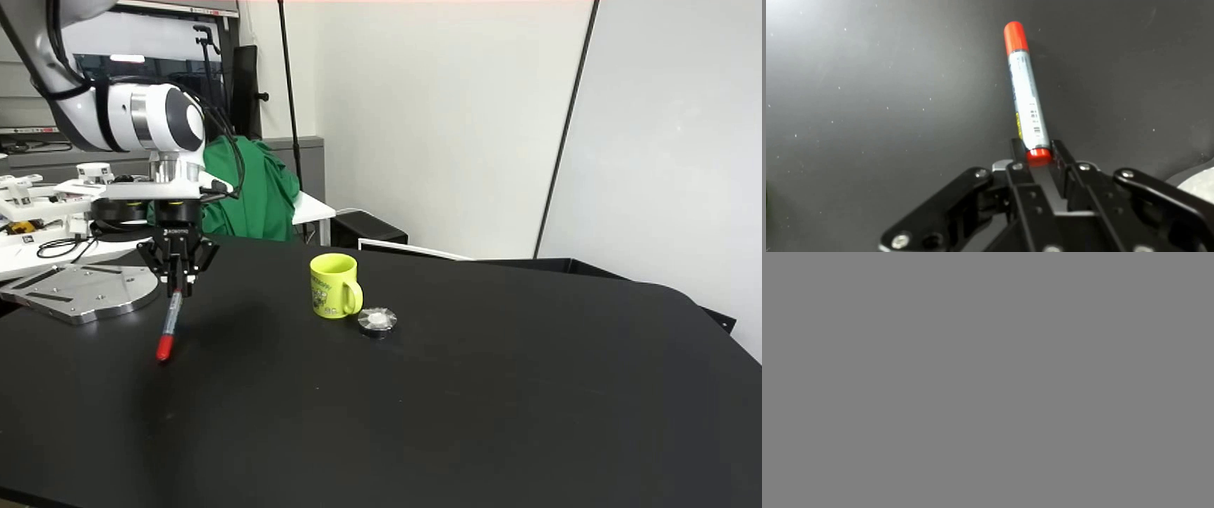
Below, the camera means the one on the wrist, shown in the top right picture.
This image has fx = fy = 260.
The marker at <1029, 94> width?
1.7 cm
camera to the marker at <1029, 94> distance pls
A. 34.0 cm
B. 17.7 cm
B. 17.7 cm
